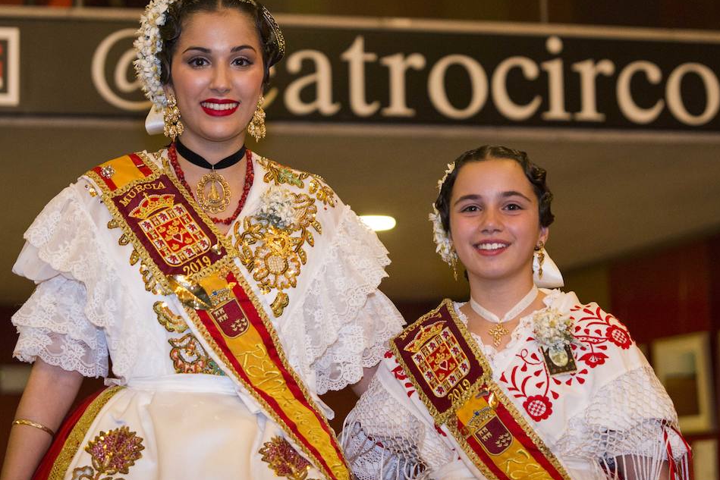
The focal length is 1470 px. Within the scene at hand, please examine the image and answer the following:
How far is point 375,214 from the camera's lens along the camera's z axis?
621 centimetres

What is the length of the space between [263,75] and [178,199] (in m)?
0.23

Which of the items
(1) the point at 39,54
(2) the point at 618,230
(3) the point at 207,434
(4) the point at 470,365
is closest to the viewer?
(3) the point at 207,434

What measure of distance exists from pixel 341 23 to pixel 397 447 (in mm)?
2405

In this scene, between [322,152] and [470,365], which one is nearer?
[470,365]

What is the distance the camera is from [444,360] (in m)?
2.39

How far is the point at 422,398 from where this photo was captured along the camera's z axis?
240cm

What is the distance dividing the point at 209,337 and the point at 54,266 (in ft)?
0.82

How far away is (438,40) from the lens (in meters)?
4.65

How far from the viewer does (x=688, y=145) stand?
16.4 ft

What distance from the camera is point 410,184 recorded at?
5.56 metres

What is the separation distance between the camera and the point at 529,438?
2.30 m

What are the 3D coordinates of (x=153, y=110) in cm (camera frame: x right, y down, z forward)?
(-31, -20, 223)

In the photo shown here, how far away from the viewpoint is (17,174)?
5183 mm

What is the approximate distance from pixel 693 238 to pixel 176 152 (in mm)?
4879

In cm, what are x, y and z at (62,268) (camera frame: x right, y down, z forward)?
(-43, 4, 212)

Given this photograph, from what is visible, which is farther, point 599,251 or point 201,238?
point 599,251

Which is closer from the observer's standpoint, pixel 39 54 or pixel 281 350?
pixel 281 350

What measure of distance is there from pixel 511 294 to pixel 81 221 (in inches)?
28.1

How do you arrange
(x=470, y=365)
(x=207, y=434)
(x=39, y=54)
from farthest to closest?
(x=39, y=54)
(x=470, y=365)
(x=207, y=434)

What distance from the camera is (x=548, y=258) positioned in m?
2.49

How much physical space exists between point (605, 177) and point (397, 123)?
1.18m

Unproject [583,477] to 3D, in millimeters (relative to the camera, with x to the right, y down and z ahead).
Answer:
(348, 371, 2296)
